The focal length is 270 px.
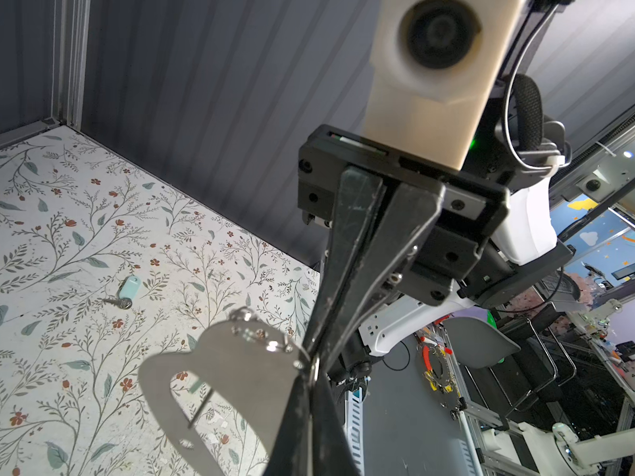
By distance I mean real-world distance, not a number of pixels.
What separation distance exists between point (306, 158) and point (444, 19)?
0.077 metres

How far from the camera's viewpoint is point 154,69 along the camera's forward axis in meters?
0.559

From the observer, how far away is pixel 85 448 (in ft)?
1.042

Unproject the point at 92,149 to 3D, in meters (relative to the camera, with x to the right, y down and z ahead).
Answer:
(-0.508, -0.186, 0.584)

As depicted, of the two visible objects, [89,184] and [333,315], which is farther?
[89,184]

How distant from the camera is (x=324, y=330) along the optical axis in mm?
98

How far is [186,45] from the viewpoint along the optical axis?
530 mm

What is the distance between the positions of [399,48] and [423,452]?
0.775 meters

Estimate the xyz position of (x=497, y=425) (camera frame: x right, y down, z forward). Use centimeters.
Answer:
(54.3, 53.0, 82.4)

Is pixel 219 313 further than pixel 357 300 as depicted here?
Yes

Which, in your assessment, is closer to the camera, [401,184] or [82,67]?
[401,184]

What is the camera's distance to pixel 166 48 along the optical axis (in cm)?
53.6

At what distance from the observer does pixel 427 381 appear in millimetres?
783

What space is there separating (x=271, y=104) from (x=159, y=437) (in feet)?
1.935

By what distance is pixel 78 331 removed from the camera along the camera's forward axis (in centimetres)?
38.0

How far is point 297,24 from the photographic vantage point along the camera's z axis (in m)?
0.500

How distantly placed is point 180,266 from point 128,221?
0.134 metres
